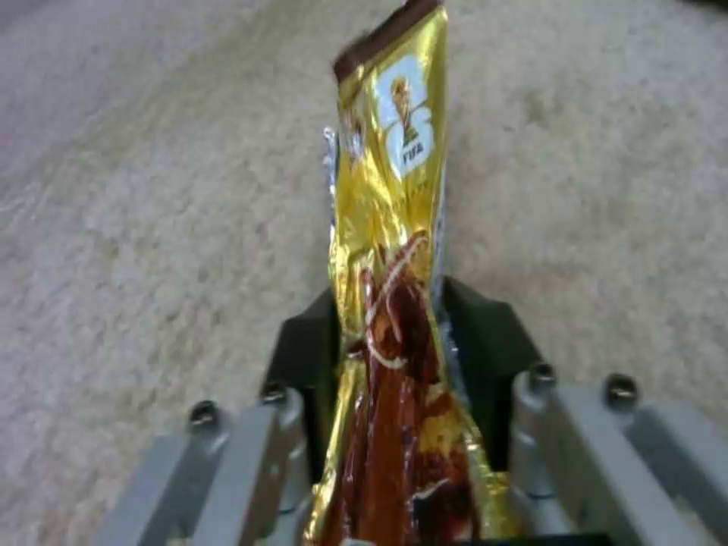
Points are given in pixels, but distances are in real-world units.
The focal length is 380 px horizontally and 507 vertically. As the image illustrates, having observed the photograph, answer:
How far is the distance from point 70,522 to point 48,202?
123 millimetres

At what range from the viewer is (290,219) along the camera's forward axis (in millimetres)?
153

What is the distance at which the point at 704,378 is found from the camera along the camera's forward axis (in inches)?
4.13

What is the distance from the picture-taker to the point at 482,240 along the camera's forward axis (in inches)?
5.28

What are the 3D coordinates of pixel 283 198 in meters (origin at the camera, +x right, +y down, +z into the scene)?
(-0.034, -0.022, 0.158)

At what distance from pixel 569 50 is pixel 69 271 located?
0.761 ft

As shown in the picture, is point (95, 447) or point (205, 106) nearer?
point (95, 447)

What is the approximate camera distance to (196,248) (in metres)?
0.154

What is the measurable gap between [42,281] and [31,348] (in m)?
0.025

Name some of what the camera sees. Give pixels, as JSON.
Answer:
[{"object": "crumpled gold-brown foil snack wrapper", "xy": [390, 302]}]

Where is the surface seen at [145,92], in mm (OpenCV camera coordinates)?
(-121, -73, 205)

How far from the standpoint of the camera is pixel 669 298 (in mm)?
115

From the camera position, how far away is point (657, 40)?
0.525ft

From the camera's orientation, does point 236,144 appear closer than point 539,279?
No

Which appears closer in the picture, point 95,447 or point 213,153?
point 95,447

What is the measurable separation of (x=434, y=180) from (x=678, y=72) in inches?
4.64

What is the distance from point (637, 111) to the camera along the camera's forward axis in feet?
0.480

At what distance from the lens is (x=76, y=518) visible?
11.7cm
